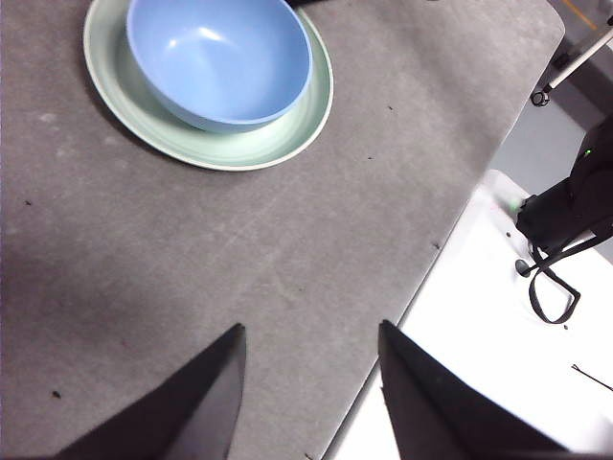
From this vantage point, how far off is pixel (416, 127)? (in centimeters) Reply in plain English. From the lens, pixel (416, 127) is about 48.2 cm away.
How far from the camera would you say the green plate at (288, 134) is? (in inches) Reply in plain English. The range from the camera to the green plate at (288, 134) is 15.4 in.
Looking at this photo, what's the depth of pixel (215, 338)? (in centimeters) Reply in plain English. Pixel (215, 338) lies at roughly 29.6 cm from the camera.
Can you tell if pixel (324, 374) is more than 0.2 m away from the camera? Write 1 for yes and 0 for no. 1
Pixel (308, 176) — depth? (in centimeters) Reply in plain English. Pixel (308, 176) sits 39.0 cm from the camera.
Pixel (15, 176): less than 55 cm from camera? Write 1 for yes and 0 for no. 1
